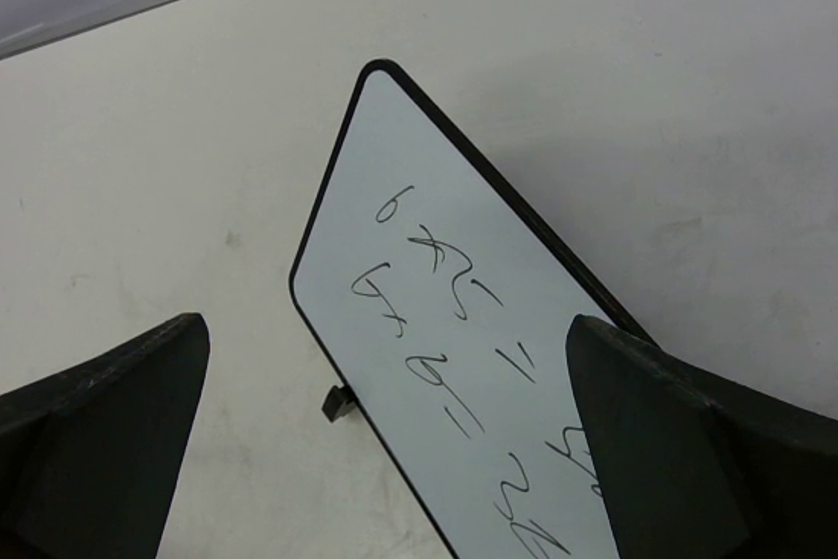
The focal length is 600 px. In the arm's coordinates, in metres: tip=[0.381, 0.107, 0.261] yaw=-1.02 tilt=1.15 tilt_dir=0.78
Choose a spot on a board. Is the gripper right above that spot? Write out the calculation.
Board: pixel (439, 294)
Spot straight below the gripper: (517, 348)
Gap right in the picture ~ -0.043 m
Gap up in the picture ~ 0.029 m
Picture right, in the arm's axes = (cos(yaw), sin(yaw)) = (cos(-1.02), sin(-1.02)) = (0.523, -0.852)
Picture up, in the arm's axes = (-sin(yaw), cos(yaw)) = (0.852, 0.523)
Move = gap right * picture right + gap up * picture up = -0.043 * (0.523, -0.852) + 0.029 * (0.852, 0.523) = (0.002, 0.052) m
Target = tip + move = (0.381, 0.107) + (0.002, 0.052) = (0.383, 0.159) m
Distance to move = sqrt(0.002**2 + 0.052**2) = 0.052 m
Lined up (within 0.02 m)? 0.052 >= 0.02, so no
